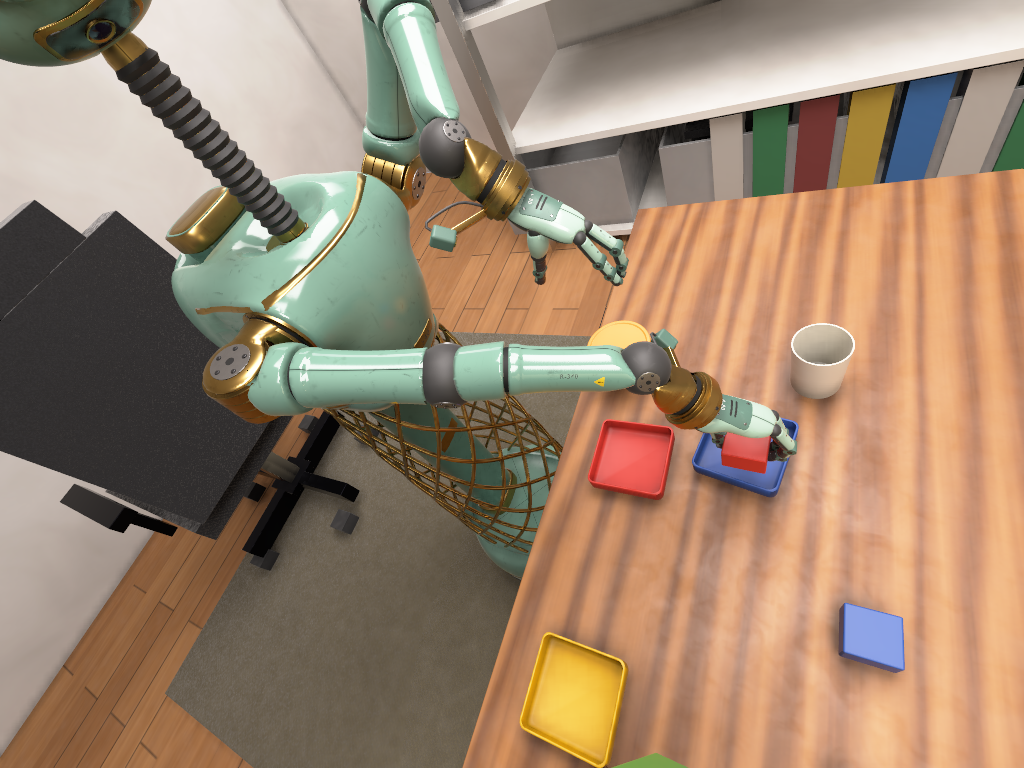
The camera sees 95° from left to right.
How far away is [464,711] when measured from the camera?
1.29 metres

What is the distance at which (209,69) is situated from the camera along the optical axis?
229.6 cm

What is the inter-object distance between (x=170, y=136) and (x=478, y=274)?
61.38 inches

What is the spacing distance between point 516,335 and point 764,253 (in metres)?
1.26

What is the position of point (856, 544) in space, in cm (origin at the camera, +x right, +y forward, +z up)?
(41.0, 55.5, -19.1)

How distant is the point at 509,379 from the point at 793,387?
465 mm

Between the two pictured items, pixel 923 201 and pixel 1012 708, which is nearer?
pixel 1012 708

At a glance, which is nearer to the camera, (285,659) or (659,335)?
(659,335)

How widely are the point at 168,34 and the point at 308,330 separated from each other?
2.60 metres

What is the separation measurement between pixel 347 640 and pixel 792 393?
1.53 metres

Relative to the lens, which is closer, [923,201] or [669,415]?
[669,415]

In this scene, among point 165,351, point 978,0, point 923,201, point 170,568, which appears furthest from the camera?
point 170,568

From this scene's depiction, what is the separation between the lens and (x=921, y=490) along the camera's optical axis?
0.56 metres

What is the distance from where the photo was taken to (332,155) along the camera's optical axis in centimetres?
293.7

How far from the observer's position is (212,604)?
1.86 metres

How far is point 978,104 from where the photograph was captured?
1.29 m

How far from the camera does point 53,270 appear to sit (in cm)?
97.8

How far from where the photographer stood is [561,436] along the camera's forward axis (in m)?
1.66

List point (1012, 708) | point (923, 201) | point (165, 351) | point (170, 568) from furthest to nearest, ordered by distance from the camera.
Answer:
1. point (170, 568)
2. point (165, 351)
3. point (923, 201)
4. point (1012, 708)

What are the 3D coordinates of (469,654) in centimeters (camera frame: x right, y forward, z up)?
(-12.5, 136.8, -79.4)

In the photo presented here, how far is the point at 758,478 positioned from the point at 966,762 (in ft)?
1.03

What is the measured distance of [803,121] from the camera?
4.812 ft

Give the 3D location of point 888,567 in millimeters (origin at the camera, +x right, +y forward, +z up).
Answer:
(430, 532, -209)
